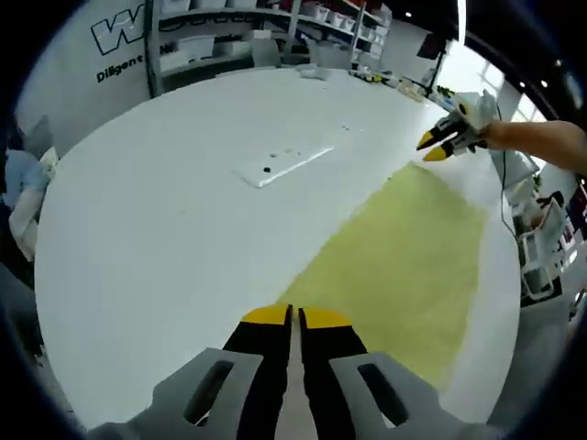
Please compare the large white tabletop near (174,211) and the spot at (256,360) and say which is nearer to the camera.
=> spot at (256,360)
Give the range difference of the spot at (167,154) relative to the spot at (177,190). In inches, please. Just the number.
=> 1.6
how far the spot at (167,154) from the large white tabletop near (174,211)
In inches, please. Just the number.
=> 5.3
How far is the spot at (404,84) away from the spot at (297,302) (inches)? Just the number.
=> 65.1
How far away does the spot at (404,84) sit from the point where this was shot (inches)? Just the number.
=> 42.0
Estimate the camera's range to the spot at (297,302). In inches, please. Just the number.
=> 6.4
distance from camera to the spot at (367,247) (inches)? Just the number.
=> 8.1
